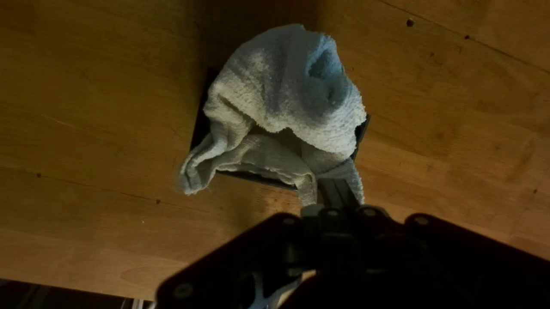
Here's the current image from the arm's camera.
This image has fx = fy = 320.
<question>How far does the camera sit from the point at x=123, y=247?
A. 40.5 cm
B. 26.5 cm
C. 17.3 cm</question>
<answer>A</answer>
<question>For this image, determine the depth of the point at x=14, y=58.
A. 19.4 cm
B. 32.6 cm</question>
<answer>B</answer>
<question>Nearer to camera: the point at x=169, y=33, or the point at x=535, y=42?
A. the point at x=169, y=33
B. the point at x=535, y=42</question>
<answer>A</answer>
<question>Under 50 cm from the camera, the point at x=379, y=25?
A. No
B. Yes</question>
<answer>B</answer>
